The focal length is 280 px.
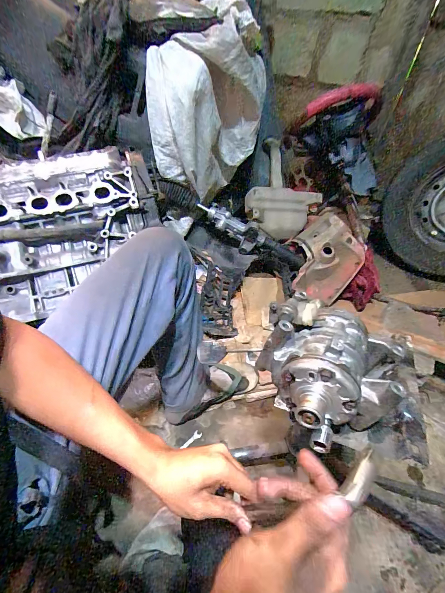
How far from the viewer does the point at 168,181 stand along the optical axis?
1005mm

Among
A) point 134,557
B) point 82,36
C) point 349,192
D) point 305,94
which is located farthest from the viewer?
point 349,192

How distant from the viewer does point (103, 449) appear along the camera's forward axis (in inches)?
12.56

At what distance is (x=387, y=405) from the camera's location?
0.323 m

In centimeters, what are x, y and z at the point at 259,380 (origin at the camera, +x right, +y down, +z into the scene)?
(10.4, 25.0, 81.8)

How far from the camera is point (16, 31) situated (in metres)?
0.977

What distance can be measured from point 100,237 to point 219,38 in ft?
1.982

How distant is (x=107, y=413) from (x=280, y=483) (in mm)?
214

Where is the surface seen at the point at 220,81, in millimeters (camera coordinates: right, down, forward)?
(-11, -637, 878)

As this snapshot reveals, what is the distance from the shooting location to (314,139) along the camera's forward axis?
1108 millimetres

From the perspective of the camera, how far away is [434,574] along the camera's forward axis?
0.564 metres

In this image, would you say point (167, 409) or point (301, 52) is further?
point (301, 52)

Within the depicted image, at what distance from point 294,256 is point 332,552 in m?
0.968

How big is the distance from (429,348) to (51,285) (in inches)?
41.56

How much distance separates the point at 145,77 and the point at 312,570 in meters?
1.113

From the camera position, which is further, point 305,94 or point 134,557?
point 305,94

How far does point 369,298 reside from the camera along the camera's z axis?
1.069 meters

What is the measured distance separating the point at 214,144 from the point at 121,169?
0.408 meters

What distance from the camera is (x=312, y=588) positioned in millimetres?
172

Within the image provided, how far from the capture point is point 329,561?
18.1 cm

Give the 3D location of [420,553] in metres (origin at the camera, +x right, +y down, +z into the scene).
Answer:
(0.416, 0.547, 0.587)

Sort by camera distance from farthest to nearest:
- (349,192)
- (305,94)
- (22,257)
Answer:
(349,192) > (305,94) > (22,257)

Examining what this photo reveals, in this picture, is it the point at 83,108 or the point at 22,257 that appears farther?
the point at 83,108
